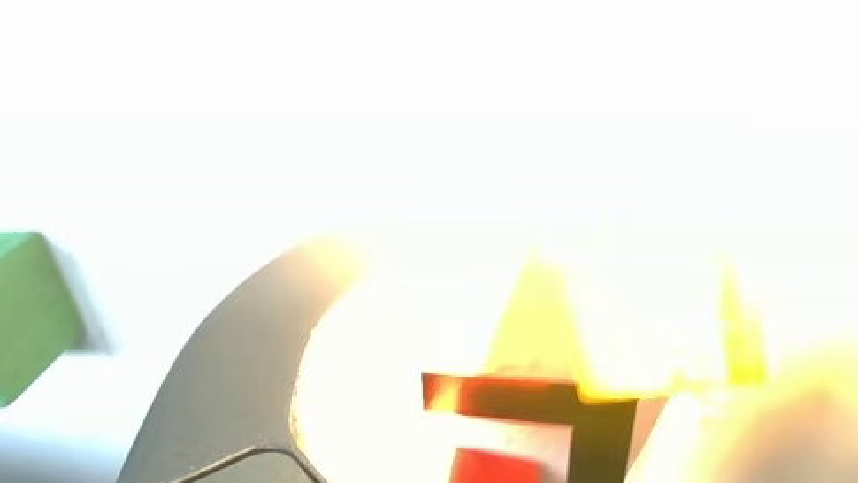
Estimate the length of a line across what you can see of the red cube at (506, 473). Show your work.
Real span ≈ 3.0 cm
Opposite edges: (451, 473), (542, 473)
Apparent span = 542 - 451 = 91 px
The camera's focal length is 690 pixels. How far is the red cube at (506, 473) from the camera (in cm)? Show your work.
Distance = focal length · real span / apparent span = 690 · 3.0 / 91 = 22.7 cm
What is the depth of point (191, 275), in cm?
21.5
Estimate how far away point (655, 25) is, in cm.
15.0
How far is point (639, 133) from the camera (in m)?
0.164
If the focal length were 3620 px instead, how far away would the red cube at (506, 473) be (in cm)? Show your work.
Distance = focal length · real span / apparent span = 3620 · 3.0 / 91 = 119.3 cm
